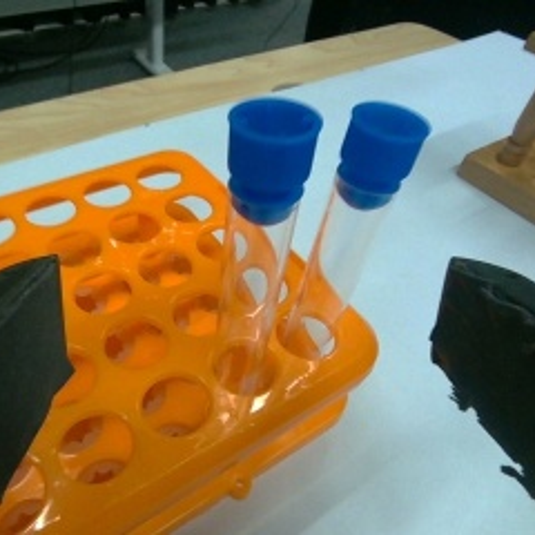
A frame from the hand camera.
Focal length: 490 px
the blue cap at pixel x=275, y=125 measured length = 22 mm.
